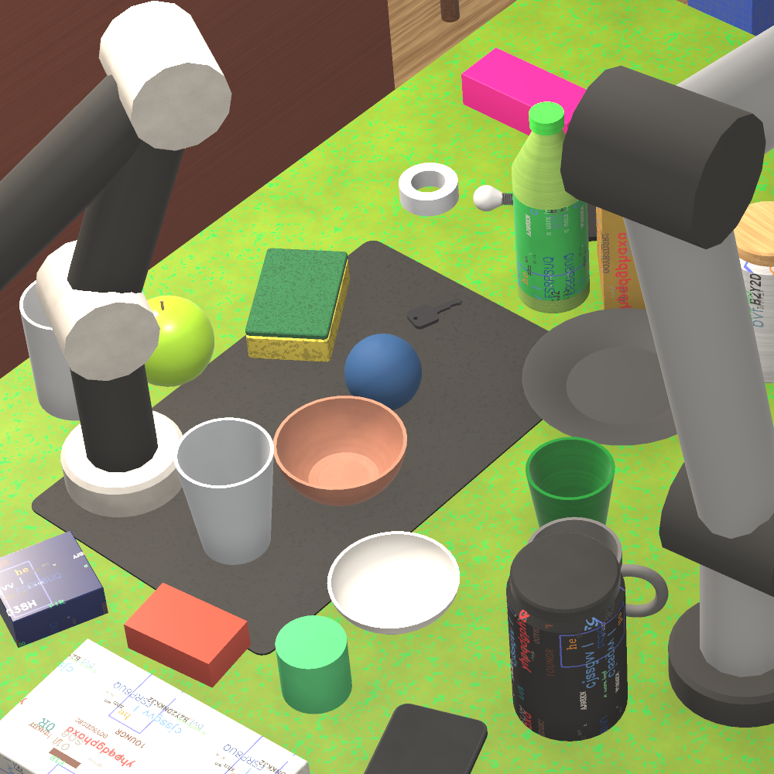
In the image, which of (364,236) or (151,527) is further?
(364,236)

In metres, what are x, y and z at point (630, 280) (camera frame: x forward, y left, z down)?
(2.663, -0.213, -0.093)

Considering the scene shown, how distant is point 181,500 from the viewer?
2560 mm

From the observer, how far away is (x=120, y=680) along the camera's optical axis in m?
2.373

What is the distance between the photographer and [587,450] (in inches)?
97.31

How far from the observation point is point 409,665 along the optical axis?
2.410 metres

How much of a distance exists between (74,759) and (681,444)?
53.5 cm

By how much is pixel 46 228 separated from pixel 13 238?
0.026m

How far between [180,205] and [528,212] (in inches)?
28.32

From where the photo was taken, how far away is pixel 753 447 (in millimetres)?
2132

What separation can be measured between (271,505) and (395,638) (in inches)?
6.12

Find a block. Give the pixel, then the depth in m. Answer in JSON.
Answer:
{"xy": [515, 90], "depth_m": 2.879}

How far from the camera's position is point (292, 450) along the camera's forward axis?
256.2 centimetres

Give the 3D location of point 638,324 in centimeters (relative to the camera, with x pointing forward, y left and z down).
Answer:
(266.2, -22.0, -5.5)

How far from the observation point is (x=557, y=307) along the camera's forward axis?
8.848 feet

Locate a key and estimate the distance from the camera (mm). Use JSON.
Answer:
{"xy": [429, 313], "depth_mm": 2704}

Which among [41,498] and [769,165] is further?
[769,165]

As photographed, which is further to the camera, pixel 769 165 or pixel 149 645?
pixel 769 165

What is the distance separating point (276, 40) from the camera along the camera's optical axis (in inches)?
128.49
